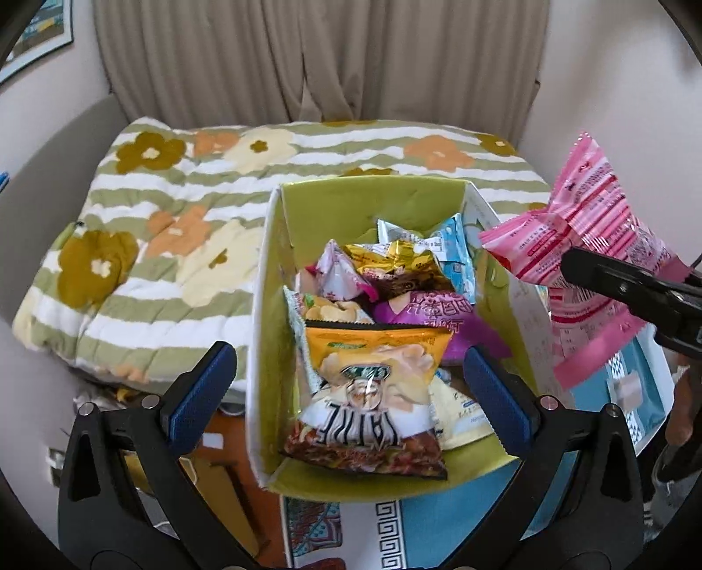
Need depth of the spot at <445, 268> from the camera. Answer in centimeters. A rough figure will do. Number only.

34

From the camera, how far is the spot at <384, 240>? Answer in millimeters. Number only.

390

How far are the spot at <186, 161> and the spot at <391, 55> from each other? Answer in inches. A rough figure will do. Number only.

39

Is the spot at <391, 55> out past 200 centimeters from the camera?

no

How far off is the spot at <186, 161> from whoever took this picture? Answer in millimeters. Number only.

914

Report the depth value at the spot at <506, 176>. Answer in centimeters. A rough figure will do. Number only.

103

